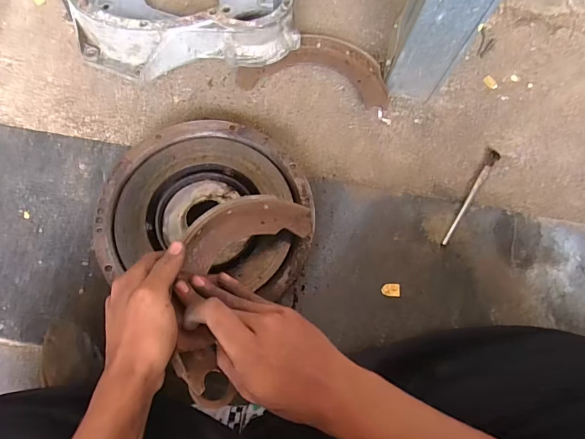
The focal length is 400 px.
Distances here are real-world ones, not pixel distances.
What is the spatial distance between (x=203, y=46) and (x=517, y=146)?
1.605 ft

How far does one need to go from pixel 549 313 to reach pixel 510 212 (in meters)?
0.14

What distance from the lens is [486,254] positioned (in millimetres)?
559

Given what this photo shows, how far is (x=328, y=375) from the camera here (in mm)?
320

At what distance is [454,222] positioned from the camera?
573 millimetres

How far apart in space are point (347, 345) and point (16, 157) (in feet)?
1.75

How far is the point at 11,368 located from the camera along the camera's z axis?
48.2cm

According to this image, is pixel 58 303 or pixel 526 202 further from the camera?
pixel 526 202

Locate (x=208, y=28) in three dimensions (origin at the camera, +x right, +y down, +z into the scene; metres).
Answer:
(-0.114, -0.258, 0.536)

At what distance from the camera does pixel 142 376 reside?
0.989ft

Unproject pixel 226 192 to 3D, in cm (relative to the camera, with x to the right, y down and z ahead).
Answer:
(-8.8, -3.6, 53.2)

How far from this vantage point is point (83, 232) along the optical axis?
538 millimetres

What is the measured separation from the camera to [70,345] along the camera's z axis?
15.74 inches

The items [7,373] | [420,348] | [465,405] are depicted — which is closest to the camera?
[465,405]

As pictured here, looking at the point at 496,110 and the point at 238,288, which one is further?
the point at 496,110

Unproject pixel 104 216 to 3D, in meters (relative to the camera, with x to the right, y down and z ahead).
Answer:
(-0.233, -0.004, 0.485)

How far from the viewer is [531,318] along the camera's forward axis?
540 mm

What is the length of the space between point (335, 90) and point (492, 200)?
282 millimetres

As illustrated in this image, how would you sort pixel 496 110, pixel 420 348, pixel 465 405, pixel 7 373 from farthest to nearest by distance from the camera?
pixel 496 110
pixel 7 373
pixel 420 348
pixel 465 405

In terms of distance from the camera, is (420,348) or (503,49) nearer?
(420,348)

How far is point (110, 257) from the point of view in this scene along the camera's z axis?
47.0 centimetres

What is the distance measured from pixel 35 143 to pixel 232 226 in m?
0.36

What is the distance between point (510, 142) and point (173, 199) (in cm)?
50.2
